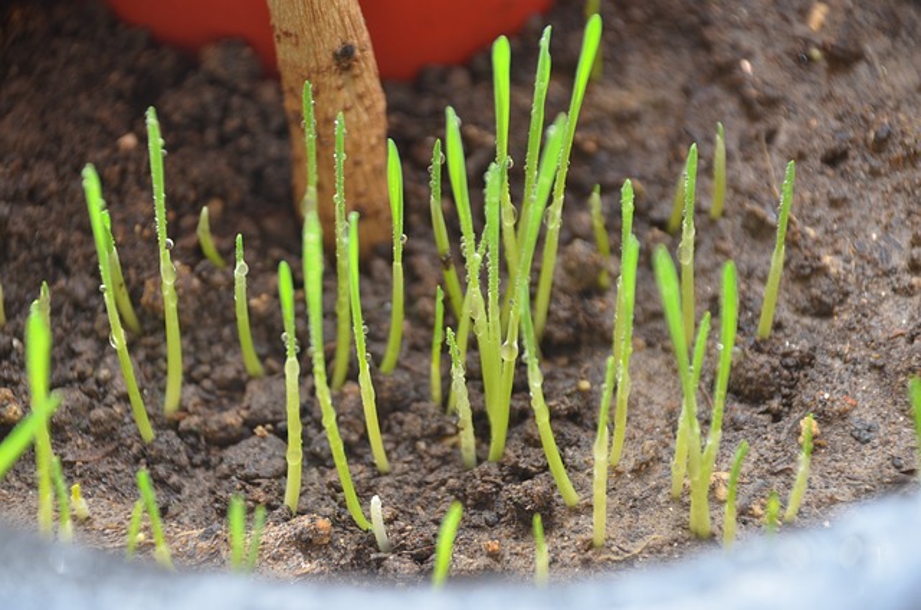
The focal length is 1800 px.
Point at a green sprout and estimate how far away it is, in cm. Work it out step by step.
Pixel: (563, 173)
Endpoints: (537, 334), (595, 15)
Size in the image = √((595 - 537)² + (334 - 15)²) = 324 px
Actual size ≈ 6.3 cm
Depth = focal length × actual size / size in the image = 1800 × 6.3 / 324 = 35.0 cm
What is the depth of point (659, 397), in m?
0.374
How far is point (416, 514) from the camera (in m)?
0.350
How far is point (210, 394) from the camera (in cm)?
37.7
